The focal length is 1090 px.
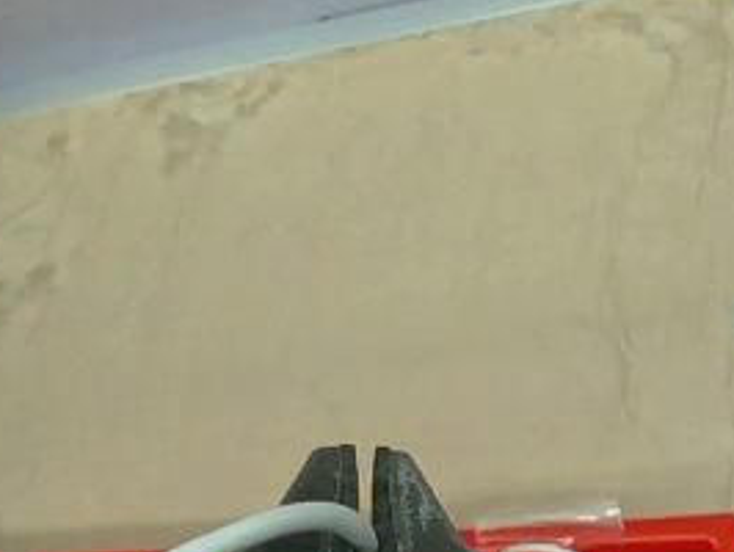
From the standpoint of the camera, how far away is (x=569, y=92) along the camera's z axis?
51.1 centimetres

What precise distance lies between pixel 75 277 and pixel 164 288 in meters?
0.05

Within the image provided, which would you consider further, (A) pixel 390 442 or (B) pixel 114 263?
(B) pixel 114 263

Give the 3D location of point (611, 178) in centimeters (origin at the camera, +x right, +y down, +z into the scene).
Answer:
(10.8, -4.3, 48.3)

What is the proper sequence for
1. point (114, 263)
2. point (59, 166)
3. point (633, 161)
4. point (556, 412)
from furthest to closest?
1. point (59, 166)
2. point (114, 263)
3. point (633, 161)
4. point (556, 412)

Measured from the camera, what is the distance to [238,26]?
57.9cm

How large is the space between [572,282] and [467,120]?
0.10m

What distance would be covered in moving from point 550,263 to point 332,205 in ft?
0.35

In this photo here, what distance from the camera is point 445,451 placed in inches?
17.35

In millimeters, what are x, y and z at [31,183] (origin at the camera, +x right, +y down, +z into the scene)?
(-174, -48, 568)

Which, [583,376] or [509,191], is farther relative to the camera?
[509,191]

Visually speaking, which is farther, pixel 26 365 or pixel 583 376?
pixel 26 365

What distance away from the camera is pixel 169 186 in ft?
1.78

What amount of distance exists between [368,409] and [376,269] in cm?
6.8

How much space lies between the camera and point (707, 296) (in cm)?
44.4

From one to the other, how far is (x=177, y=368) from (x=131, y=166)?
0.399ft

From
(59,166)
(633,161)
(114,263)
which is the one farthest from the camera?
(59,166)

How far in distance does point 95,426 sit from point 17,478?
4.2 cm

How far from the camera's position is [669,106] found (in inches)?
19.42

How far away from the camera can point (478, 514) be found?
1.393 feet

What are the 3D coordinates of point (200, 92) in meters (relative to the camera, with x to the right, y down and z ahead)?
(-0.086, -0.094, 0.569)

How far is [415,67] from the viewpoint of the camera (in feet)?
1.77

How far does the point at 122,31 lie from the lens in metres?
0.59
